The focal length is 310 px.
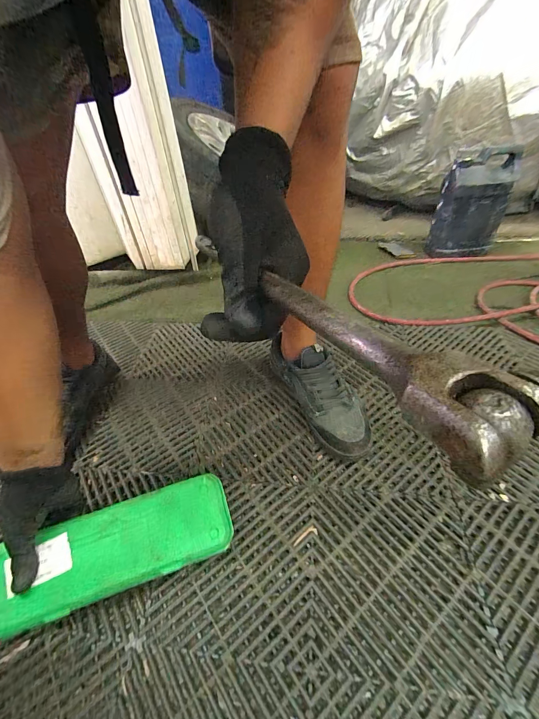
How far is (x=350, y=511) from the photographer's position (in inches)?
17.62

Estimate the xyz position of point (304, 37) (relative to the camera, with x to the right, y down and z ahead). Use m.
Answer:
(0.024, -0.221, 0.213)

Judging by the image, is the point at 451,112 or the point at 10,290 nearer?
the point at 10,290

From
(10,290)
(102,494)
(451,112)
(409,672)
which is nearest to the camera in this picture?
(10,290)

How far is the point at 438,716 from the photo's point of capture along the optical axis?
30.5 cm

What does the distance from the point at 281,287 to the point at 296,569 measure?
384 millimetres

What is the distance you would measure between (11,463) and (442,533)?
1.752ft

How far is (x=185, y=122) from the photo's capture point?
100.5 cm

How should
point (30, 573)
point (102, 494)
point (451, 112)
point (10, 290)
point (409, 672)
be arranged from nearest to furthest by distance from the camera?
point (10, 290)
point (409, 672)
point (30, 573)
point (102, 494)
point (451, 112)

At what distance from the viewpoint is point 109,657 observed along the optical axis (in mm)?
355

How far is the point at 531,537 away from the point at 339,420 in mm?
287

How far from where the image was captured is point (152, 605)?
38.5 centimetres

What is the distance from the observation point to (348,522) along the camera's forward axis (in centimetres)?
43.7

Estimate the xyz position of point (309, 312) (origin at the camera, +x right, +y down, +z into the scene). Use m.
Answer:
(0.020, -0.024, 0.156)

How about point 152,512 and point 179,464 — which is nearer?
point 152,512

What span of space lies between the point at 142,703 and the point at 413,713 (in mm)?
278

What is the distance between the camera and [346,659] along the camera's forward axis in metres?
0.335

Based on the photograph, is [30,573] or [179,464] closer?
[30,573]

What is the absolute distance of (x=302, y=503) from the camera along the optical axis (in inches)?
18.22

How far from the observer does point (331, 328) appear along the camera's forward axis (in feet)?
0.461

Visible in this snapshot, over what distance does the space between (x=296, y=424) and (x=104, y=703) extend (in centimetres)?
40.9

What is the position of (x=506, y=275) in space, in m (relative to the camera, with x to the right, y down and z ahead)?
(0.734, -0.261, 0.960)

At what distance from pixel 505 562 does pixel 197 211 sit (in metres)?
1.039
